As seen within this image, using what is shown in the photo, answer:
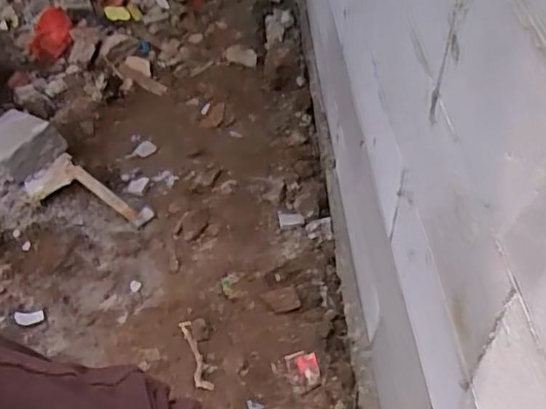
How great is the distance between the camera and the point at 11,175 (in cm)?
186.4

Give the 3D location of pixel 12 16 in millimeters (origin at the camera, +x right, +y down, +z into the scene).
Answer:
(-1080, -782, 2414)

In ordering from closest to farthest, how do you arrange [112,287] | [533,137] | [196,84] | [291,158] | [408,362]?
[533,137] → [408,362] → [112,287] → [291,158] → [196,84]

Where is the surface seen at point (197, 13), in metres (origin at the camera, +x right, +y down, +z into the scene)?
(-0.311, -0.791, 2.406)

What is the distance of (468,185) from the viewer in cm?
64.4

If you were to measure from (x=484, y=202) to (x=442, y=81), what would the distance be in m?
0.179

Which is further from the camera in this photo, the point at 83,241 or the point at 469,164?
the point at 83,241

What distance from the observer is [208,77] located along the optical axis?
2.305 m

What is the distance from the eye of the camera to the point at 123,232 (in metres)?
1.744

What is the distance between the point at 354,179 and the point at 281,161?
1.414 ft

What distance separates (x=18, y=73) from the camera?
7.404ft

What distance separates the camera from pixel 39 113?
215.2 cm

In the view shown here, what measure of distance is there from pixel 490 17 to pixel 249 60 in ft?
6.103

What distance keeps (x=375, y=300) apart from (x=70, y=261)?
0.906m

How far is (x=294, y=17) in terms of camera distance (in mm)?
2484

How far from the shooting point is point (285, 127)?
2.021 m

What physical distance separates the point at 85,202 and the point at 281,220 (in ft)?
2.021

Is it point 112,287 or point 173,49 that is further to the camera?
point 173,49

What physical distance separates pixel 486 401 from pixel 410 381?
60.8cm

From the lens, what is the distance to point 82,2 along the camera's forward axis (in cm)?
238.1

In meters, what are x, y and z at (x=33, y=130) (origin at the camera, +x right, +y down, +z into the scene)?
(-0.771, -0.238, 1.870)

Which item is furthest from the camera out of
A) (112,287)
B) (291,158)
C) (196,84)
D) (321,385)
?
(196,84)

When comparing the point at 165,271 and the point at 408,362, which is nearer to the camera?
the point at 408,362
